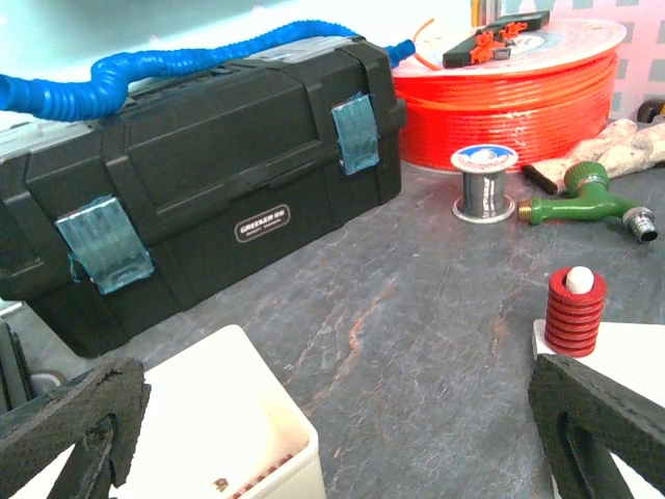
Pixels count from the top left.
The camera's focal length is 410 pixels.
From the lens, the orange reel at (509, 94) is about 0.463 m away.
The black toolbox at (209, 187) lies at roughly 0.360 m from the camera.
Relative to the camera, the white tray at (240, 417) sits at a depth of 0.290 m.
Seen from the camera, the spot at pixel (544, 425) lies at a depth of 0.088 m.
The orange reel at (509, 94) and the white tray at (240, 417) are 0.438 m apart.
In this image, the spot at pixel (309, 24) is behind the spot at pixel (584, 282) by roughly 0.301 m.
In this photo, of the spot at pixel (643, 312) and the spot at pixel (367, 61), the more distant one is the spot at pixel (367, 61).
